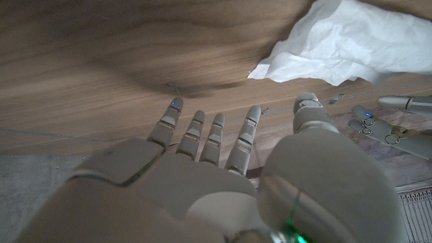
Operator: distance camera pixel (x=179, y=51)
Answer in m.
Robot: Approximately 0.121m.
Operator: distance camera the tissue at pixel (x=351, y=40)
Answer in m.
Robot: Approximately 0.105m.
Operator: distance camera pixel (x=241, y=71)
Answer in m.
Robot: Approximately 0.167m.
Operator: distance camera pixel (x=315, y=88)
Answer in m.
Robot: Approximately 0.261m.
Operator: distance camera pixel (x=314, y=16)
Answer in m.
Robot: Approximately 0.099m.
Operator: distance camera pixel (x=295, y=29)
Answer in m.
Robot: Approximately 0.112m.
